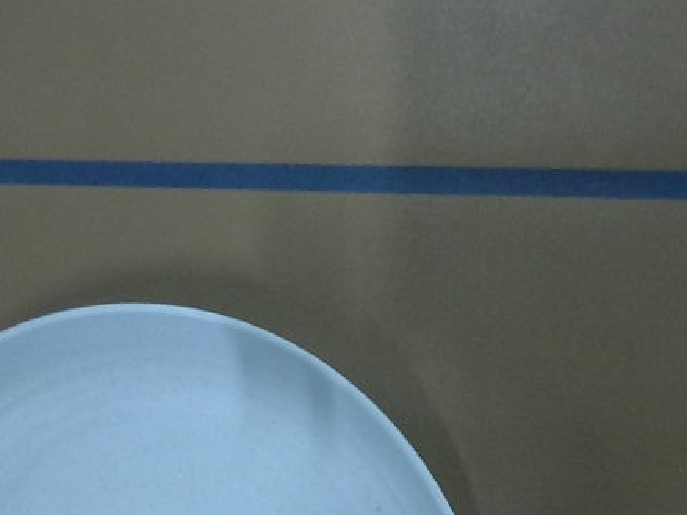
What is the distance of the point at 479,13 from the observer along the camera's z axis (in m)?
0.259

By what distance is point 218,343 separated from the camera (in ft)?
0.786

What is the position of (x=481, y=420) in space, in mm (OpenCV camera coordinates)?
(46, 55, 240)

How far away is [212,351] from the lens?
0.795 feet

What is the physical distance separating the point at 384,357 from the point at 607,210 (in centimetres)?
9.2

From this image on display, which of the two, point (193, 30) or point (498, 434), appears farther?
point (193, 30)

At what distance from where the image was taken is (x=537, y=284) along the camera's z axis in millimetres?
242

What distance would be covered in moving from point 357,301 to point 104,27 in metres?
0.147

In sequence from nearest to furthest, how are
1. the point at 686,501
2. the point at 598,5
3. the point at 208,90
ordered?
the point at 686,501 < the point at 598,5 < the point at 208,90

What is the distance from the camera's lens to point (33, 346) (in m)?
0.249

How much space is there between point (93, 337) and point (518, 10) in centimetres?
18.6

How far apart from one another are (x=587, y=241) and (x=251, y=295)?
0.119m

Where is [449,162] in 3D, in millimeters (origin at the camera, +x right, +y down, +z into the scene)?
(38, -34, 254)

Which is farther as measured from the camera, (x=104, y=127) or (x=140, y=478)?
(x=104, y=127)

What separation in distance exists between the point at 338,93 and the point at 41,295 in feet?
0.439

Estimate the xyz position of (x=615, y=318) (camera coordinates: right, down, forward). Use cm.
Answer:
(9.1, 2.0, 23.5)

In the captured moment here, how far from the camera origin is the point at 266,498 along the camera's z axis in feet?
0.810

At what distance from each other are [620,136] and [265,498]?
173mm

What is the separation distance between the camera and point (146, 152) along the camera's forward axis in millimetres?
277

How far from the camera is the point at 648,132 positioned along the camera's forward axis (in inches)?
9.50

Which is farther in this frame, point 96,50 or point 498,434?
point 96,50

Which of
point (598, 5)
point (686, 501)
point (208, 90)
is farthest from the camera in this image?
point (208, 90)

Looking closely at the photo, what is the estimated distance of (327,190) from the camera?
0.261 meters
